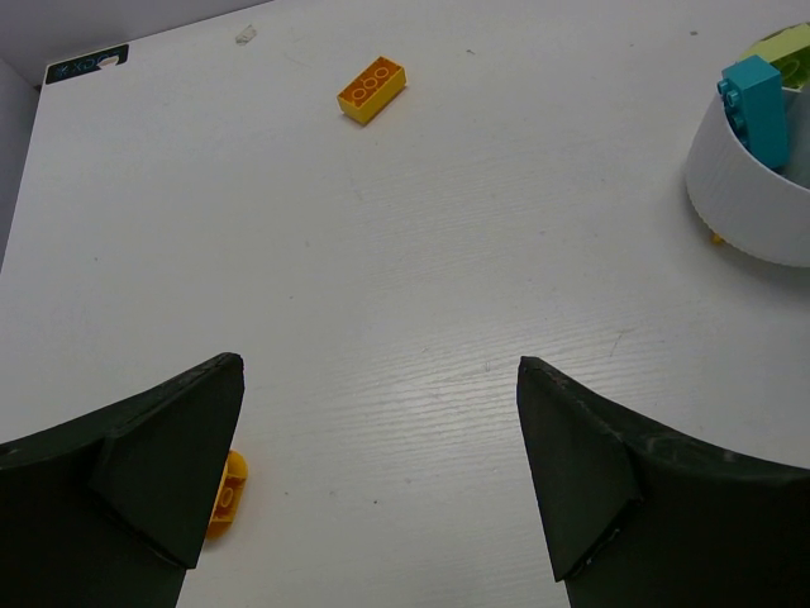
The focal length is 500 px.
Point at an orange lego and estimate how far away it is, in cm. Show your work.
Location: (381, 82)
Endpoints: (347, 114), (397, 66)
Size in the image = √((397 - 347)² + (114 - 66)²) = 69 px
Real size ≈ 7.1 cm
Distance = focal length · real size / size in the image = 500 · 7.1 / 69 = 51.4 cm
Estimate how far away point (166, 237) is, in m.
0.474
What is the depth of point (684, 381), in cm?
33.7
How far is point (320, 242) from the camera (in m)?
0.439
